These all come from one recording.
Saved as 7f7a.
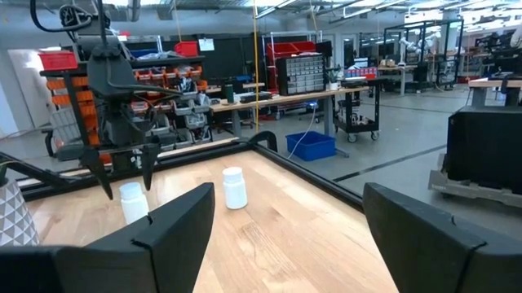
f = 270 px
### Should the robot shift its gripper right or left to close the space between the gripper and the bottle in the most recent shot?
Left

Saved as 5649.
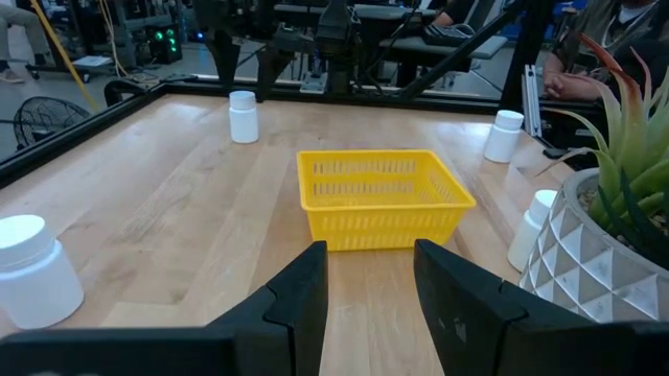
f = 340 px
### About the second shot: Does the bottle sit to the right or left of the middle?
Right

